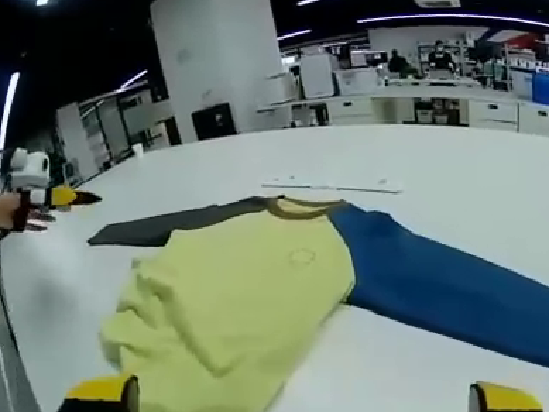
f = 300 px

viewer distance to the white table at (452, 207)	38.7 centimeters.
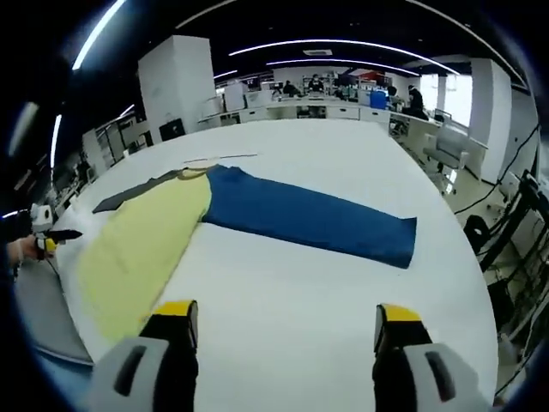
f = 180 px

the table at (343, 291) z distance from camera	15.7 centimeters.
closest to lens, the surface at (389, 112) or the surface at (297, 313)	The surface at (297, 313).
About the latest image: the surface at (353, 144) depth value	48.2 centimeters.
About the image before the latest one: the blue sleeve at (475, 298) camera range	22.4 centimeters.
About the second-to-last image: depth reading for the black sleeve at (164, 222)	57.9 centimeters.
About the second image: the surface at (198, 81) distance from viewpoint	206.4 centimeters.
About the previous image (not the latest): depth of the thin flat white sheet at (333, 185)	55.0 centimeters.
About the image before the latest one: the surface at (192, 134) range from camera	317.2 centimeters.
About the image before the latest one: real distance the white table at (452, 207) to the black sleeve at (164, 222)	52.6 centimeters.
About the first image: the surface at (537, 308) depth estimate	18.4 centimeters.
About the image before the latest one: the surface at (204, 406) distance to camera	18.5 centimeters.
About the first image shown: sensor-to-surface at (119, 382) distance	8.4 centimeters.
